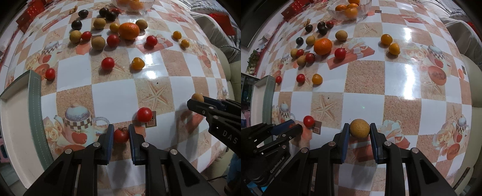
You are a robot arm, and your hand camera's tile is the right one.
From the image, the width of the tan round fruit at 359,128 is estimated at 0.024 metres.
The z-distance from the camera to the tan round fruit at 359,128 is 0.104 metres.
